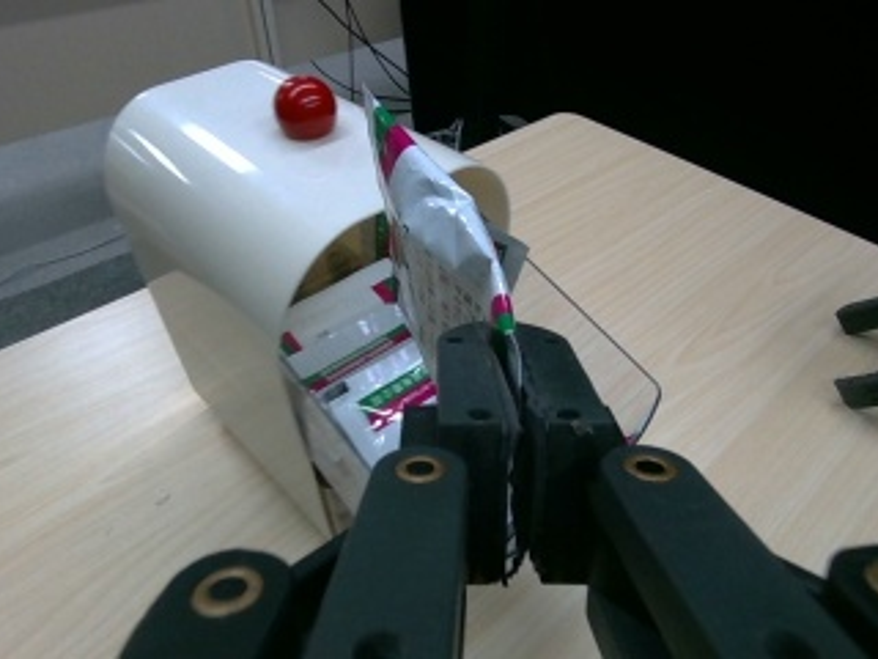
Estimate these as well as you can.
Input: Set the gripper width for the red knob: how wide is it? Use mm. Return JSON.
Output: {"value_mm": 24}
Input: Estimate depth: the red knob. Use mm. Return JSON.
Output: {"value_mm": 240}
